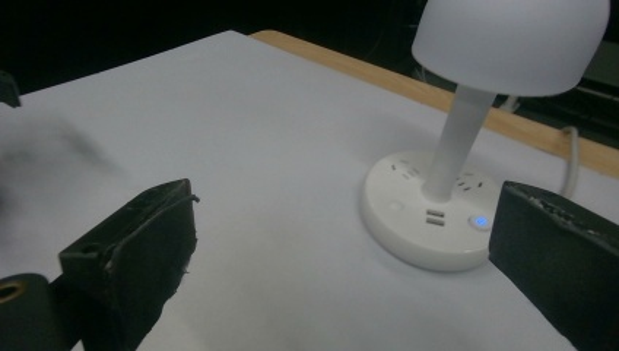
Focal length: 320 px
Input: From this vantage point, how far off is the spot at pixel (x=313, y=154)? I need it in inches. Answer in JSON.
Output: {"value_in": 13.4}
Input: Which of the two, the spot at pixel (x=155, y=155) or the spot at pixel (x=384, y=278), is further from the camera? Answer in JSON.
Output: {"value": "spot at pixel (x=155, y=155)"}
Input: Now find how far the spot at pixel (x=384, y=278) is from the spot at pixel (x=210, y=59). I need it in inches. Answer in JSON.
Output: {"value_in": 17.2}
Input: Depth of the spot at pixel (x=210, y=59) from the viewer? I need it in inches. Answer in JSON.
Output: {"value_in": 20.1}
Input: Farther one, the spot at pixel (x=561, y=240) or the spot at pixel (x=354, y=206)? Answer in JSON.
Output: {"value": "spot at pixel (x=354, y=206)"}
